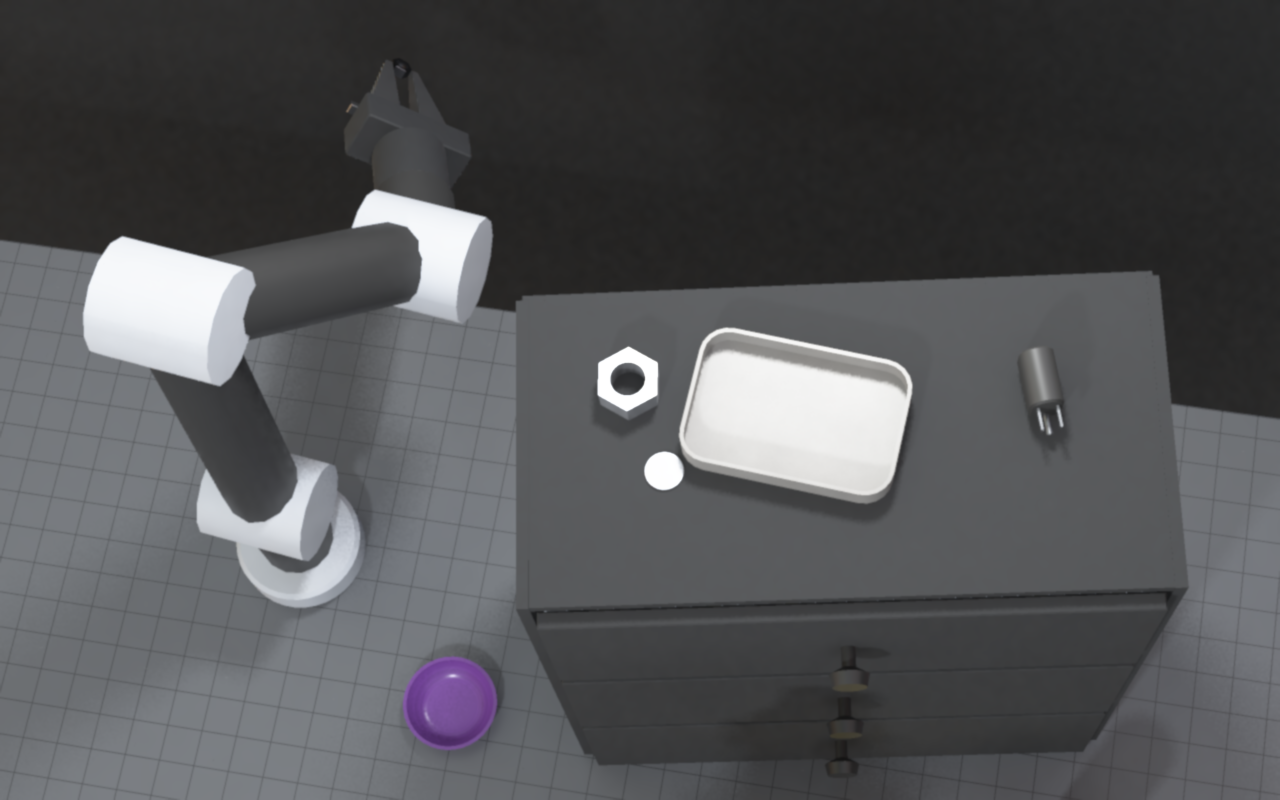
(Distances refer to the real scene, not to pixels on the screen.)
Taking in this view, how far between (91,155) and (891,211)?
0.898 m

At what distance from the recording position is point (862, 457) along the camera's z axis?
154.6 centimetres

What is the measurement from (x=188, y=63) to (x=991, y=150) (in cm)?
79.6

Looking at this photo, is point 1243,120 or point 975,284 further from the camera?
point 1243,120

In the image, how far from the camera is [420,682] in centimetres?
202.9

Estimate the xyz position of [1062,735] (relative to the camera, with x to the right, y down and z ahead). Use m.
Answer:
(0.342, 0.272, 1.904)

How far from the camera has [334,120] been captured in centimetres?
240.8

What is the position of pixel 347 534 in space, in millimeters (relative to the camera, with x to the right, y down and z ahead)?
(-255, 117, 2053)

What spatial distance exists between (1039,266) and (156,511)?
94.5 cm

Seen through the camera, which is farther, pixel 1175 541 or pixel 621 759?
pixel 621 759

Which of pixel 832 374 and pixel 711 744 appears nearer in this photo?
pixel 832 374

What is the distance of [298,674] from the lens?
2050 mm

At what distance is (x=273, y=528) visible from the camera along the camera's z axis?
6.245ft

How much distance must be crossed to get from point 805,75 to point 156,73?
0.684 metres

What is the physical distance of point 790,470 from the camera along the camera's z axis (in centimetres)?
154.7

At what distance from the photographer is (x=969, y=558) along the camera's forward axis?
1.522 m

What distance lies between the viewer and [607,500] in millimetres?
1551
